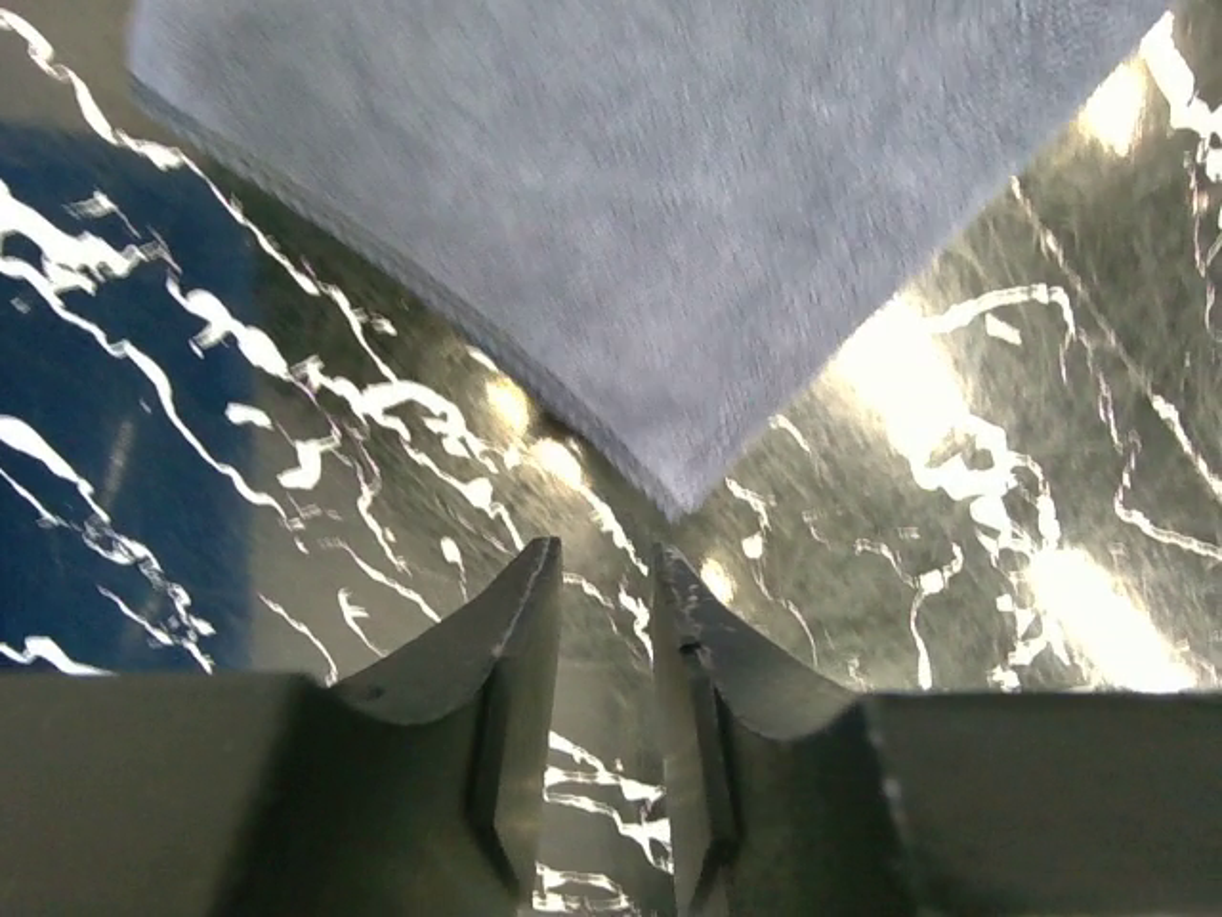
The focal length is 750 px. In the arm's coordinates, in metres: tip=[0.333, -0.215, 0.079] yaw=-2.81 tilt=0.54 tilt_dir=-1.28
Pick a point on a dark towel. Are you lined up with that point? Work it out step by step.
Dark towel: at (659, 199)
Going straight down, the gripper lands at: (600, 457)
Gap right in the image ≈ 0.013 m
Gap up in the image ≈ 0.069 m
Image right, in the arm's axes = (cos(yaw), sin(yaw)) = (cos(-2.81), sin(-2.81)) = (-0.946, -0.326)
Image up, in the arm's axes = (-sin(yaw), cos(yaw)) = (0.326, -0.946)
Move = gap right × image right + gap up × image up = 0.013 × (-0.946, -0.326) + 0.069 × (0.326, -0.946) = (0.010, -0.070) m
Target = tip + move = (0.333, -0.215) + (0.010, -0.070) = (0.343, -0.285) m
Length of the move = √(0.010² + (-0.070)²) = 0.071 m
Lined up (within 0.02 m)? 0.071 ≥ 0.02, so no
